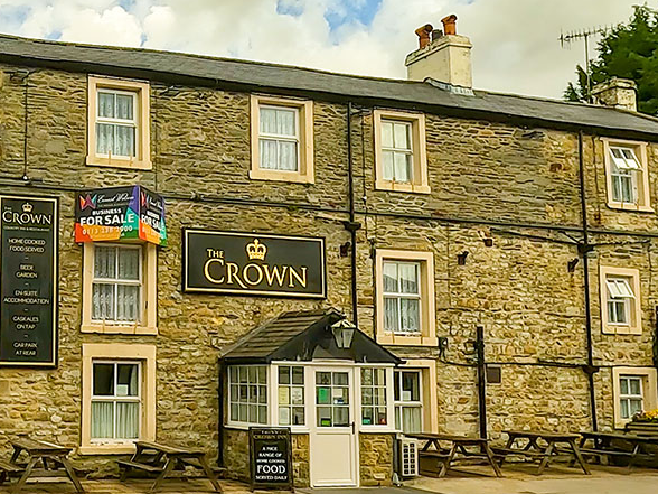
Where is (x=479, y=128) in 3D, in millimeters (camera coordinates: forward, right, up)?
(23558, 3289, 2591)

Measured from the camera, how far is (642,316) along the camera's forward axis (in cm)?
2431

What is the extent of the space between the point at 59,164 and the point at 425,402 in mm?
8487

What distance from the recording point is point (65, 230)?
64.5 feet

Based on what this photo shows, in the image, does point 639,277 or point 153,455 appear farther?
point 639,277

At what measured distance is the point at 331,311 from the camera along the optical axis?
1942 centimetres

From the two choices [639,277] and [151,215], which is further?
[639,277]

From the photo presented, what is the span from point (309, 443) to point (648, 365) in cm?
930

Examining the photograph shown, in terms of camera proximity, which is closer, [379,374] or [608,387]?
[379,374]

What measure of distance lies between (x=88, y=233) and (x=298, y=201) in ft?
13.8

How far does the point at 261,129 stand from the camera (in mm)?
21737

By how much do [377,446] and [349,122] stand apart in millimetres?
6846

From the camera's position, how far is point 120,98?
68.3 ft

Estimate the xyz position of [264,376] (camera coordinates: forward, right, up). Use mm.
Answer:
(18956, -1121, -2271)

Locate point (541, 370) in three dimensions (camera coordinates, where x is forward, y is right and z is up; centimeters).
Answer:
(2294, 455, -264)

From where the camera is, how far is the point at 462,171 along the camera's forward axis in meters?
23.2

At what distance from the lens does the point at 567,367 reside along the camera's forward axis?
76.1ft

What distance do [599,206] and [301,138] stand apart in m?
7.22

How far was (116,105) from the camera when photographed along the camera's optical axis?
2076cm

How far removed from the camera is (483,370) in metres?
22.3

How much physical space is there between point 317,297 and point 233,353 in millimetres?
2307
